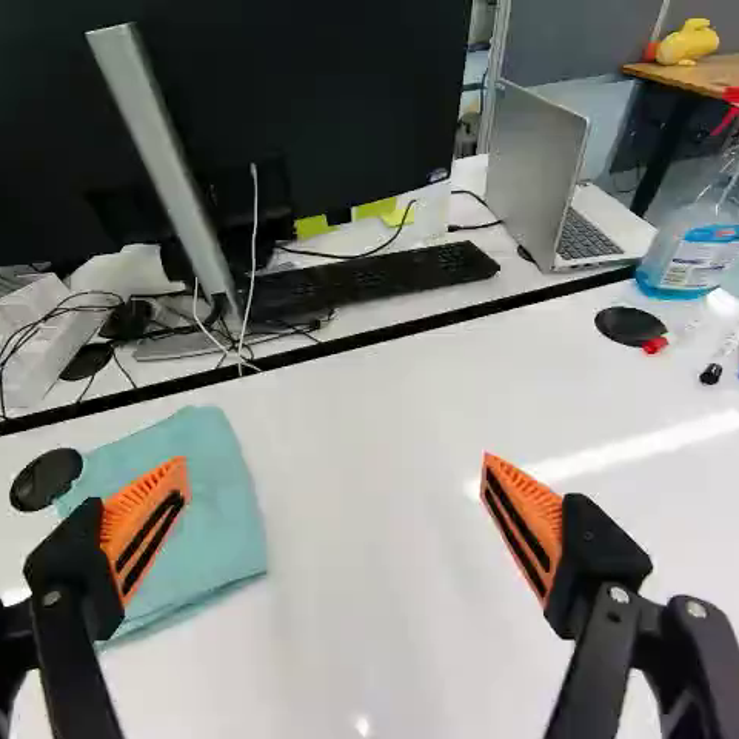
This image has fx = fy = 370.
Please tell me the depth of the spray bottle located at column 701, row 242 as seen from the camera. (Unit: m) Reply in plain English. From where the picture was taken, the spray bottle located at column 701, row 242 is about 0.482m away.
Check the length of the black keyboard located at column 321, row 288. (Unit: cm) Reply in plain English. The true length of the black keyboard located at column 321, row 288, not its pixel size, is 41.4cm.
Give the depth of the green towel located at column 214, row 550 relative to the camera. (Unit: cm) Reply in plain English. From the viewpoint of this photo, the green towel located at column 214, row 550 is 36.3cm away.
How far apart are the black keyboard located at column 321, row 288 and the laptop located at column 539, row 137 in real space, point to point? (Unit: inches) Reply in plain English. distance from the black keyboard located at column 321, row 288 to the laptop located at column 539, row 137 is roughly 15.9in
